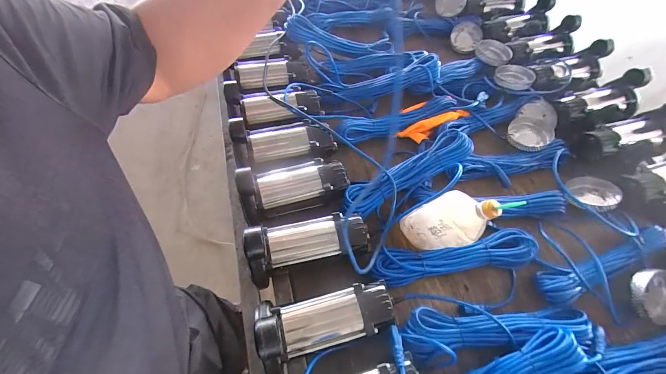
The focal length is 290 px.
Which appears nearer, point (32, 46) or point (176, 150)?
point (32, 46)

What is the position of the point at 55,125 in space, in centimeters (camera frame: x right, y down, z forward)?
(-21.1, -4.7, 22.4)

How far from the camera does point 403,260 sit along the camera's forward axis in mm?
601

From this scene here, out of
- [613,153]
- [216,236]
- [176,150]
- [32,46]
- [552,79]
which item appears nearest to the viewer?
[32,46]

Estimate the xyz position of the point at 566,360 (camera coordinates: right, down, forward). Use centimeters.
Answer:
(38.5, 28.8, 48.6)

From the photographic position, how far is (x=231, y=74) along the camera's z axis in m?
0.759

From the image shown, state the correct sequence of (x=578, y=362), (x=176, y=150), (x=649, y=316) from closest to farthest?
(x=578, y=362) → (x=649, y=316) → (x=176, y=150)

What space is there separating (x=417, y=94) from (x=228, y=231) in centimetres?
109.2

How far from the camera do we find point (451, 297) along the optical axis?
584mm

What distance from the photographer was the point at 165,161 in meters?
1.644

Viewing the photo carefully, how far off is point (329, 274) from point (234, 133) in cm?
39.3

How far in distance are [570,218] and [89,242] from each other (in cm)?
89.8

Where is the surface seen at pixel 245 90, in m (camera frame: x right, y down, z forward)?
(-0.234, -0.258, 0.783)

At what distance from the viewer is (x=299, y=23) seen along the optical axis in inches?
33.65

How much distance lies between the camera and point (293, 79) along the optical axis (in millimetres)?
803

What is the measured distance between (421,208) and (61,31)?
559mm

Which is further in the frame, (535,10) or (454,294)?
(535,10)

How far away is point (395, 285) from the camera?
593mm

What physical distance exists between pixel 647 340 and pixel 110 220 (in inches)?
34.24

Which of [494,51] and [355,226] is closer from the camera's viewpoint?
[355,226]

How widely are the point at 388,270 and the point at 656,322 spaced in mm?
532

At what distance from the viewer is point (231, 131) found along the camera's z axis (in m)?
0.620

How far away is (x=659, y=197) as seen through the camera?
0.671 m
